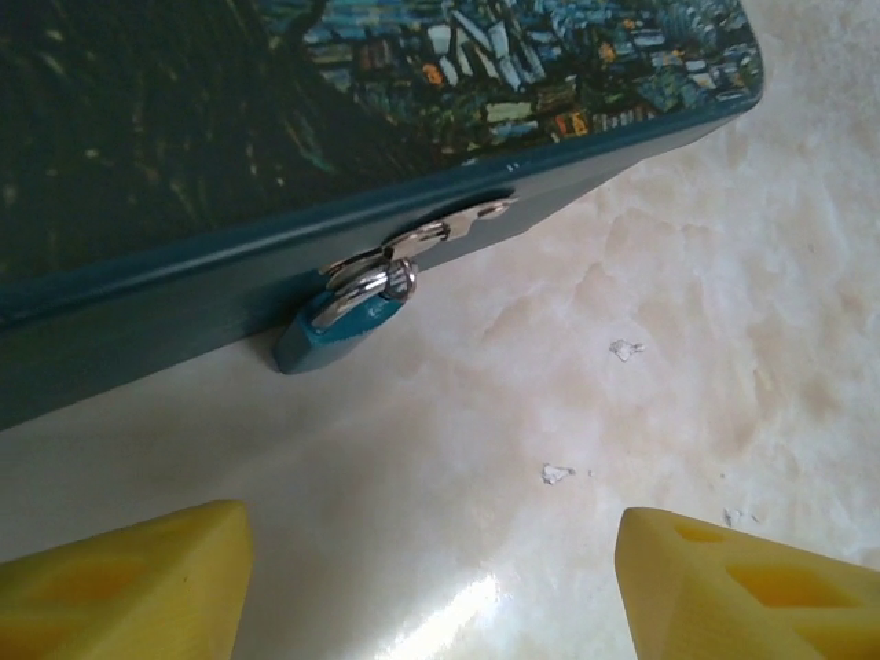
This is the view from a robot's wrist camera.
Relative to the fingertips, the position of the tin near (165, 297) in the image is higher.
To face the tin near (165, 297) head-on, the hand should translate 2.5 centimetres left and 5.3 centimetres up.
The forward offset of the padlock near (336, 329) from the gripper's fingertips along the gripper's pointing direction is 2.4 centimetres.
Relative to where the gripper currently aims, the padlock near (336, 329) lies 1.9 centimetres left and 2.7 centimetres up.
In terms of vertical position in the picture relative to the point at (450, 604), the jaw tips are further up.
